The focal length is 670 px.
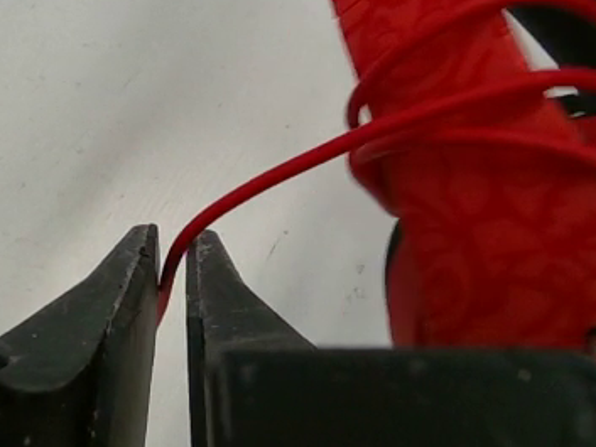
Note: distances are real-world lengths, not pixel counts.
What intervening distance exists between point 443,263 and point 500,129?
0.025 meters

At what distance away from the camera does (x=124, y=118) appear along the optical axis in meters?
0.397

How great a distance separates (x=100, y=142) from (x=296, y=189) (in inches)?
4.83

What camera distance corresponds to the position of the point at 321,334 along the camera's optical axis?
381 millimetres

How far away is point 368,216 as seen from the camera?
0.417 metres

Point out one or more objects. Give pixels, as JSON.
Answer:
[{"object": "thin red cable", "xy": [259, 183]}]

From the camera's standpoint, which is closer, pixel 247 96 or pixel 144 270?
pixel 144 270

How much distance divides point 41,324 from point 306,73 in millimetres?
380

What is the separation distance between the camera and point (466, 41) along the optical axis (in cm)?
10.8

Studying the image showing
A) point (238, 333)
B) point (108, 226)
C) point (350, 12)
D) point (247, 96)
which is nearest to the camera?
point (238, 333)

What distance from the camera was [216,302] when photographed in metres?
0.099

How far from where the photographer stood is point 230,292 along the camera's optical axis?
0.103m

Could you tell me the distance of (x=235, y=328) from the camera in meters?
0.089

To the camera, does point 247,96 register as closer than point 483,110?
No

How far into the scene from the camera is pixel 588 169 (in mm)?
102

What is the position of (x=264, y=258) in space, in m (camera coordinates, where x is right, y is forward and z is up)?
(-0.020, 0.388, -0.020)

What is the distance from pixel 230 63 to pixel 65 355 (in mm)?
378

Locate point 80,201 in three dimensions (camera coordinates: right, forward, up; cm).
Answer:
(-12.5, 37.0, 1.2)
